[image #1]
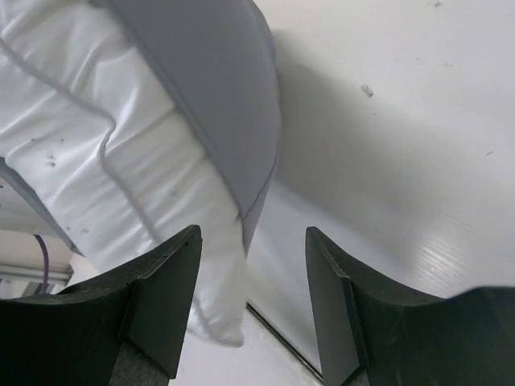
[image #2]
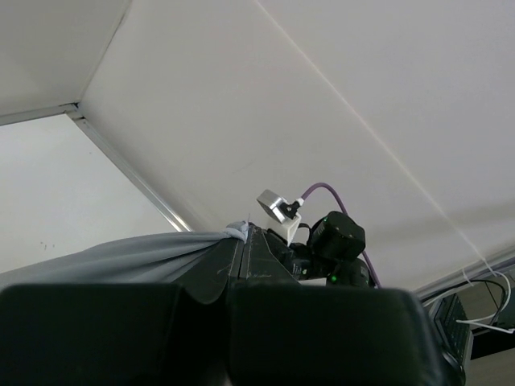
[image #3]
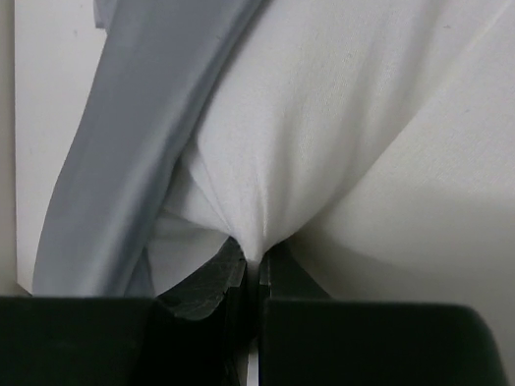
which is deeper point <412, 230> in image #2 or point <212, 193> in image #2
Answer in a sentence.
Between point <412, 230> in image #2 and point <212, 193> in image #2, the object deeper in the scene is point <212, 193> in image #2.

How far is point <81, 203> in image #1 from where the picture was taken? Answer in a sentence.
The camera is separated from point <81, 203> in image #1 by 16.6 cm.

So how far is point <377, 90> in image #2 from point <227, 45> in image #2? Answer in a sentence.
Measured point to point, point <377, 90> in image #2 and point <227, 45> in image #2 are 35.3 cm apart.

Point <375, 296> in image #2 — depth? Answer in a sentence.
Point <375, 296> in image #2 lies at roughly 3.3 cm from the camera.

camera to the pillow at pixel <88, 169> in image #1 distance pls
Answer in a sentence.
Seen from the camera, the pillow at pixel <88, 169> in image #1 lies at a depth of 15.5 cm.

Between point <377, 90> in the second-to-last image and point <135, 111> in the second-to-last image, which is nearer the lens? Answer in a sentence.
Depth-wise, of point <135, 111> in the second-to-last image and point <377, 90> in the second-to-last image, the nearer is point <377, 90> in the second-to-last image.

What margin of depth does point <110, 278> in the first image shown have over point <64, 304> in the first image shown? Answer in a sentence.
The range offset of point <110, 278> in the first image shown beyond point <64, 304> in the first image shown is 3.3 cm.

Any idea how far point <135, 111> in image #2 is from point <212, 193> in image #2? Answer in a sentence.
The Euclidean distance from point <135, 111> in image #2 to point <212, 193> in image #2 measures 32.2 cm.

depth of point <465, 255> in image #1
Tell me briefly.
Point <465, 255> in image #1 is at a depth of 35.2 cm.

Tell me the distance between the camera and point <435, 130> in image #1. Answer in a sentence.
Looking through the camera, point <435, 130> in image #1 is about 41.6 cm away.

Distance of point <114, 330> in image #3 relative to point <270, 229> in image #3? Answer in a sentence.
The direct distance between point <270, 229> in image #3 and point <114, 330> in image #3 works out to 8.8 cm.

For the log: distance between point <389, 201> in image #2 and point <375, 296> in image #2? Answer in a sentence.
From point <389, 201> in image #2 to point <375, 296> in image #2 it is 76.8 cm.

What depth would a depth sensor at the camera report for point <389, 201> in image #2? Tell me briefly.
The depth of point <389, 201> in image #2 is 74.1 cm.

